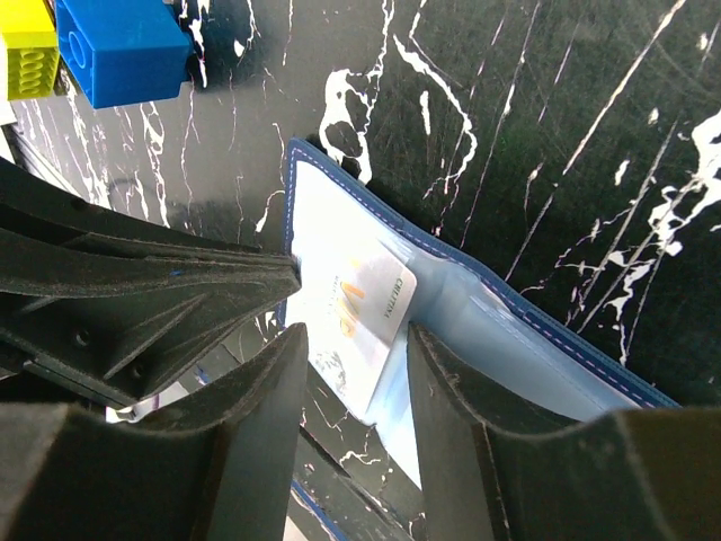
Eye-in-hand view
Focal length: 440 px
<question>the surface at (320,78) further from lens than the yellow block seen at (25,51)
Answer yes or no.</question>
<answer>no</answer>
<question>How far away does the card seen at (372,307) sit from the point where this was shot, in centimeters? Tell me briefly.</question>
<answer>15.2 cm from the camera.</answer>
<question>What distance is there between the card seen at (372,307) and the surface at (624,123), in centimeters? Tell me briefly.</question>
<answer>Roughly 9.1 cm.</answer>
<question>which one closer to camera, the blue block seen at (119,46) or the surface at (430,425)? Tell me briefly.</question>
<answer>The surface at (430,425), by the look of it.</answer>
